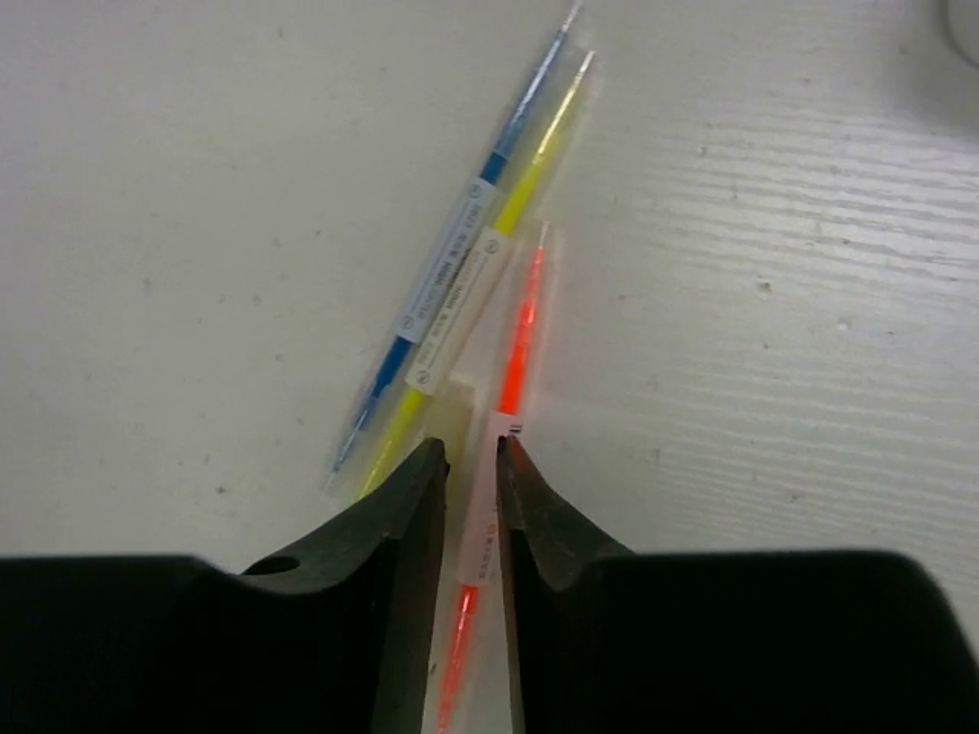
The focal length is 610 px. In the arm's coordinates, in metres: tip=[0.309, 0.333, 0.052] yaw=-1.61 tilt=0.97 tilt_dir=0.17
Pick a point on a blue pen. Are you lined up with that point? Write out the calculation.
Blue pen: at (464, 225)
Going straight down, the gripper lands at: (495, 445)
Error right in the image ~ -0.005 m
Error up in the image ~ 0.061 m
Image right, in the arm's axes = (cos(yaw), sin(yaw)) = (cos(-1.61), sin(-1.61)) = (-0.039, -0.999)
Image up, in the arm's axes = (-sin(yaw), cos(yaw)) = (0.999, -0.039)
Move = error right * image right + error up * image up = -0.005 * (-0.039, -0.999) + 0.061 * (0.999, -0.039) = (0.061, 0.003) m
Goal = tip + move = (0.309, 0.333) + (0.061, 0.003) = (0.370, 0.336) m
Distance to move = sqrt(0.061**2 + 0.003**2) = 0.061 m
Lined up (within 0.02 m)? 0.061 >= 0.02, so no
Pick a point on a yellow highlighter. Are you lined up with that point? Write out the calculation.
Yellow highlighter: at (484, 266)
Going straight down, the gripper lands at: (495, 445)
Error right in the image ~ -0.001 m
Error up in the image ~ 0.049 m
Image right, in the arm's axes = (cos(yaw), sin(yaw)) = (cos(-1.61), sin(-1.61)) = (-0.039, -0.999)
Image up, in the arm's axes = (-sin(yaw), cos(yaw)) = (0.999, -0.039)
Move = error right * image right + error up * image up = -0.001 * (-0.039, -0.999) + 0.049 * (0.999, -0.039) = (0.049, -0.001) m
Goal = tip + move = (0.309, 0.333) + (0.049, -0.001) = (0.358, 0.332) m
Distance to move = sqrt(0.049**2 + (-0.001)**2) = 0.049 m
Lined up (within 0.02 m)? 0.049 >= 0.02, so no
